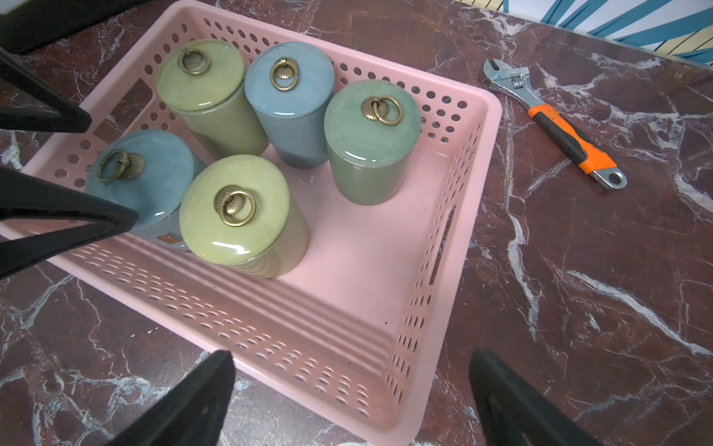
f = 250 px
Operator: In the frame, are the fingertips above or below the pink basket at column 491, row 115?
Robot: below
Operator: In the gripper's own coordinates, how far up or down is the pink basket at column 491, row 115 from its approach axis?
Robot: 6.7 centimetres up
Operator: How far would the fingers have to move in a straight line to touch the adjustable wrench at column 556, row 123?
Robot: approx. 34.1 centimetres
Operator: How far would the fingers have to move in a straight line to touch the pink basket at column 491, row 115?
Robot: approx. 20.9 centimetres
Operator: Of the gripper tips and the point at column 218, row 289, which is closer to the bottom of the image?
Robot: the gripper tips
